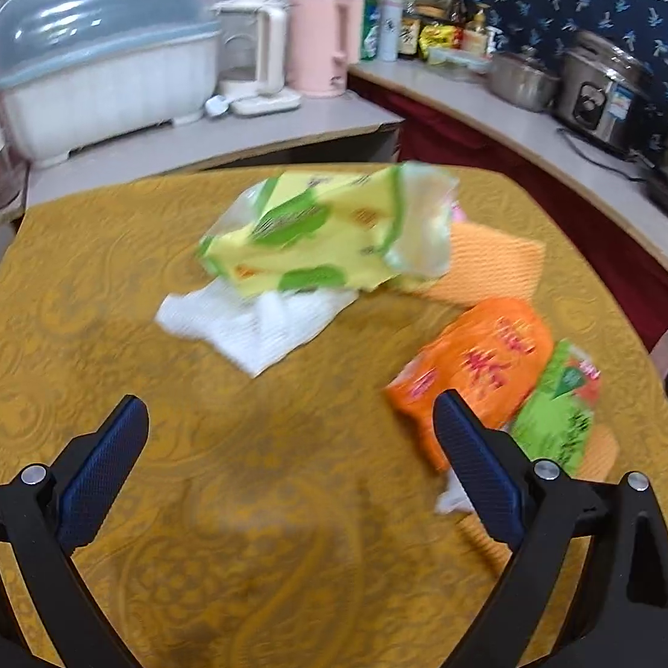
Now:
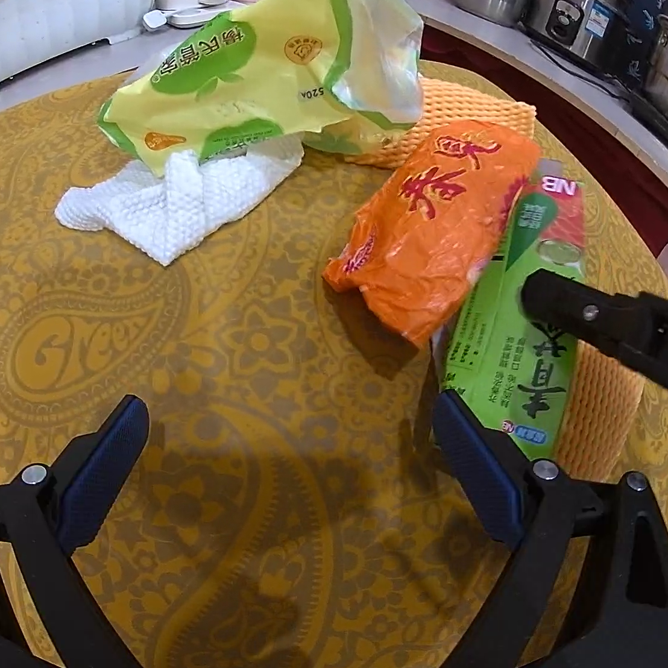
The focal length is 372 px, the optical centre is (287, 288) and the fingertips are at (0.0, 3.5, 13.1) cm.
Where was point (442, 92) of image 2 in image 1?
[469, 235]
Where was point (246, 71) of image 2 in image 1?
[321, 230]
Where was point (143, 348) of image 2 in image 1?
[238, 436]
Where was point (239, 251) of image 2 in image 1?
[309, 367]
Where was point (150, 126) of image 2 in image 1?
[241, 262]
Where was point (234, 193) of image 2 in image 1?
[307, 322]
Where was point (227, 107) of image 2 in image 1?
[304, 255]
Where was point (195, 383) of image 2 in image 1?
[277, 462]
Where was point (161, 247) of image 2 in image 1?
[254, 363]
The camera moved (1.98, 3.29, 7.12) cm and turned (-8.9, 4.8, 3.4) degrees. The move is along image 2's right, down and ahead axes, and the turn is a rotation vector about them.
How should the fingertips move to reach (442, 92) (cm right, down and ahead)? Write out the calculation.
Same point in image 1: (469, 235)
Lens distortion: too large to triangulate
Estimated depth ≈ 20.2 cm
Right of the camera ≈ 10.1 cm
Down from the camera ≈ -12.7 cm
From the fingertips = (right, down, depth) − fingertips = (10.1, -12.7, 20.2) − (0.0, 3.5, 13.1) = (10.1, -16.2, 7.1) cm
Between the fingers? no
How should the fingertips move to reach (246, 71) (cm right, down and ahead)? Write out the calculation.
Same point in image 1: (321, 230)
Lens distortion: too large to triangulate
Estimated depth ≈ 16.2 cm
Right of the camera ≈ -2.0 cm
Down from the camera ≈ -10.8 cm
From the fingertips = (right, down, depth) − fingertips = (-2.0, -10.8, 16.2) − (0.0, 3.5, 13.1) = (-2.0, -14.3, 3.1) cm
Between the fingers? no
